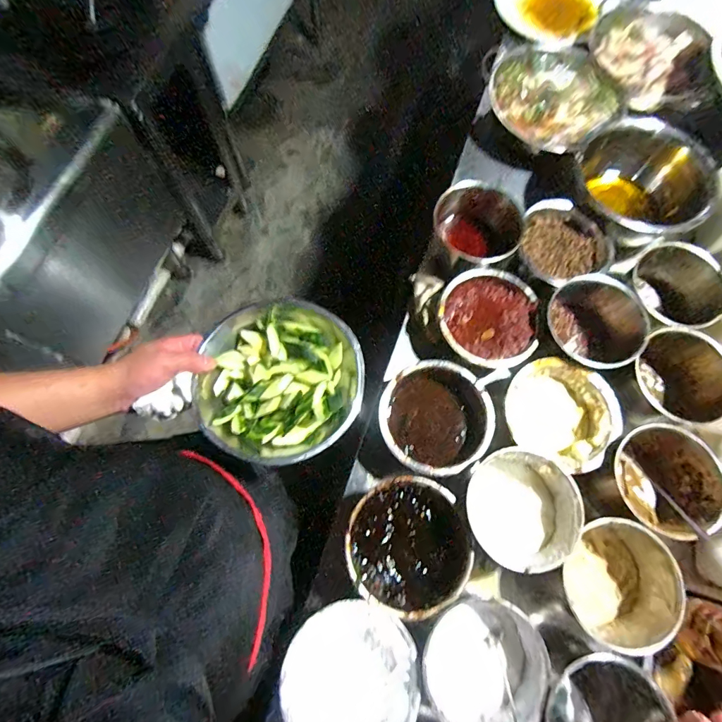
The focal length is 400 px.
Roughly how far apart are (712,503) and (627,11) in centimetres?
107.4

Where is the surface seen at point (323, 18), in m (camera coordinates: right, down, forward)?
(-0.140, -1.268, 1.496)

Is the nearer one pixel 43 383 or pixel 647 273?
pixel 43 383

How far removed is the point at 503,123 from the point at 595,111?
0.19 meters

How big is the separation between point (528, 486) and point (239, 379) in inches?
17.86

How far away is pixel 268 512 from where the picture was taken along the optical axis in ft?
2.06

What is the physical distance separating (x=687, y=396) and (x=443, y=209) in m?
0.52

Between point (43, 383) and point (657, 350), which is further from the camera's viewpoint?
point (657, 350)

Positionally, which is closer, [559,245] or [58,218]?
[559,245]

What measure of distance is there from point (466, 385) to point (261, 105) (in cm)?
141.3

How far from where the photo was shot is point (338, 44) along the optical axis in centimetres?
157.5

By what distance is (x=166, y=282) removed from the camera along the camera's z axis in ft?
5.16

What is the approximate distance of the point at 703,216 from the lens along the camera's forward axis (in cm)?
68.8

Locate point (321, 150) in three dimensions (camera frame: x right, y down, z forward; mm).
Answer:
(-169, -894, 1715)

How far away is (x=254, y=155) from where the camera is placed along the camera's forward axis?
5.370 feet

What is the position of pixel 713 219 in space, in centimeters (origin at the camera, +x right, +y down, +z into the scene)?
(73.7, -29.6, 84.5)

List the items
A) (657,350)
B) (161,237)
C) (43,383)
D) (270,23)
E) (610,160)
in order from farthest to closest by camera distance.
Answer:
1. (270,23)
2. (161,237)
3. (610,160)
4. (657,350)
5. (43,383)

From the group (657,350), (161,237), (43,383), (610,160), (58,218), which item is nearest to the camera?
(43,383)

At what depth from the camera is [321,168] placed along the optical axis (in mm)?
1742

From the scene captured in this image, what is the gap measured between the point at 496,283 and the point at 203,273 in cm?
125.7

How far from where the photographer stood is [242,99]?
1.44 metres

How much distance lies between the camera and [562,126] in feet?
2.70

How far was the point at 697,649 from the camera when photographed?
0.53 metres
